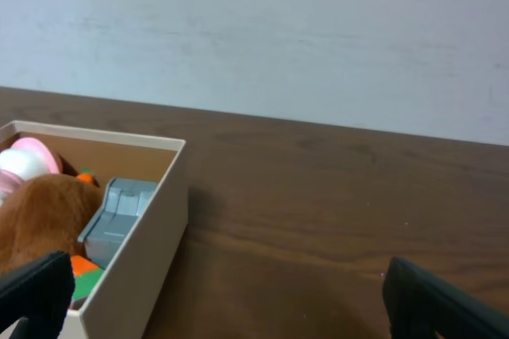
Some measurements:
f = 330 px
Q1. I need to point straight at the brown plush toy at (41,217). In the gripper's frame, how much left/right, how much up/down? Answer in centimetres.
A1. 13.6 centimetres to the left, 6.7 centimetres down

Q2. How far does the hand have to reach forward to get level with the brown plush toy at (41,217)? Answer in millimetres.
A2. 129 millimetres

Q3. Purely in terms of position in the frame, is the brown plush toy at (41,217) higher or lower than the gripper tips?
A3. higher

